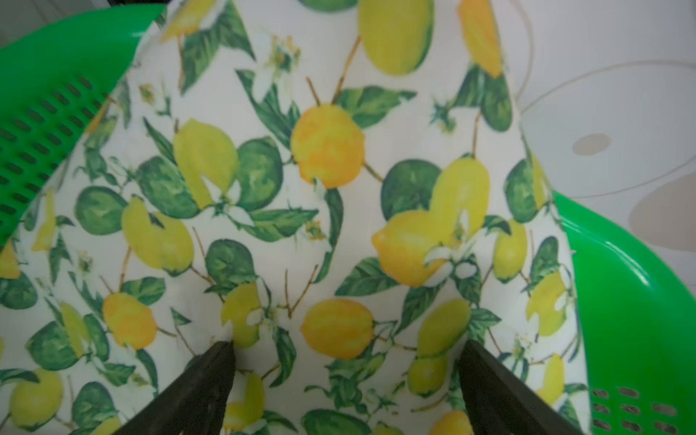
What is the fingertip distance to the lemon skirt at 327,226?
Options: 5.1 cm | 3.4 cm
5.1 cm
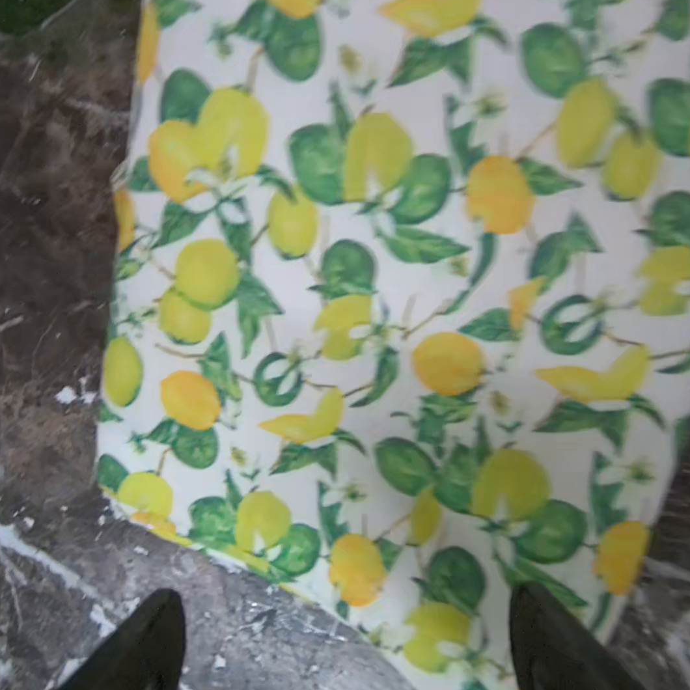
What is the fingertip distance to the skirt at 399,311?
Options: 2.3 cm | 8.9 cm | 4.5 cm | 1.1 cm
8.9 cm
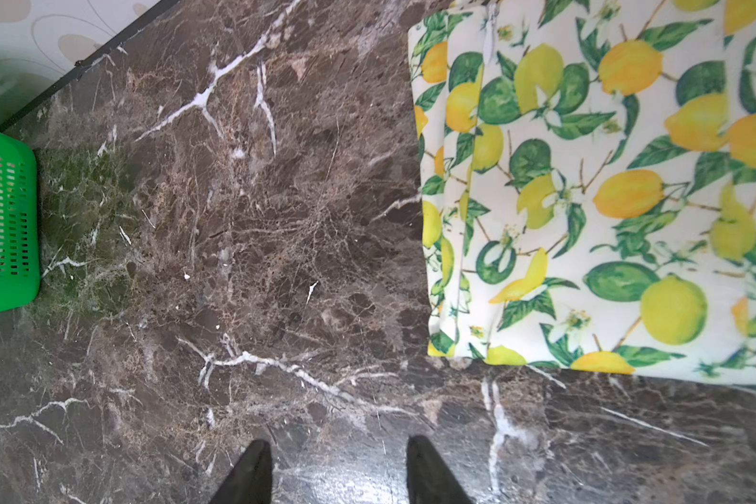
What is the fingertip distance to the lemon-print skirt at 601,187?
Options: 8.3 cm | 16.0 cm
16.0 cm
